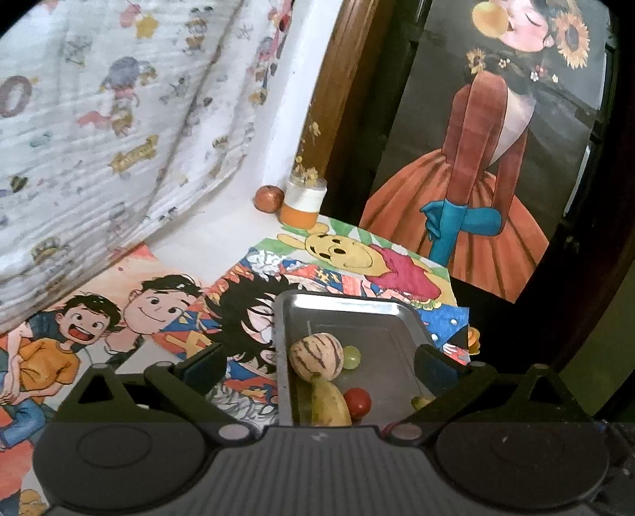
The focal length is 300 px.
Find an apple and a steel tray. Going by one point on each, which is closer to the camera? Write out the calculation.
Apple: at (269, 199), depth ≈ 62.2 cm
Steel tray: at (341, 308), depth ≈ 40.5 cm
Compare the depths: 40.5 < 62.2
Closer to the camera: steel tray
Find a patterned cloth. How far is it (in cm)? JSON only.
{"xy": [99, 119], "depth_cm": 19.4}
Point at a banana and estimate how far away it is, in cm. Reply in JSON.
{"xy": [328, 405], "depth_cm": 23.2}
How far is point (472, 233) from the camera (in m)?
0.798
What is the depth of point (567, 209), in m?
0.658
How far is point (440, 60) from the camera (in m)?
0.612
